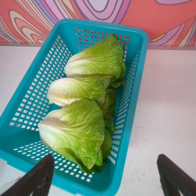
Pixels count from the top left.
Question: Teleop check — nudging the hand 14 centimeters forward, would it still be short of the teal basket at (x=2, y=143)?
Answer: no

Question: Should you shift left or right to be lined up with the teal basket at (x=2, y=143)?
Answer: left

